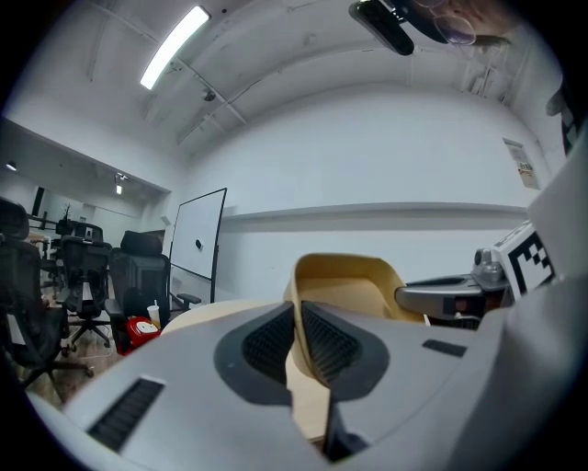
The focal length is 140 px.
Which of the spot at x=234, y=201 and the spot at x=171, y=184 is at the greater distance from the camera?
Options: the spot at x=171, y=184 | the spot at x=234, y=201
the spot at x=171, y=184
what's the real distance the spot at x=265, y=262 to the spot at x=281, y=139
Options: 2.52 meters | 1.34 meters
1.34 meters
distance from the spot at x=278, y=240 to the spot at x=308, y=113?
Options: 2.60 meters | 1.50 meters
1.50 meters
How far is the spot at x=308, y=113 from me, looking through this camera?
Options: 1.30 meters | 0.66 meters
1.30 meters
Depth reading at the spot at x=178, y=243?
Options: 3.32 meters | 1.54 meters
1.54 meters
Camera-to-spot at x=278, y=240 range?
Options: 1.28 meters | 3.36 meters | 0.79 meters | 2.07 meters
1.28 meters
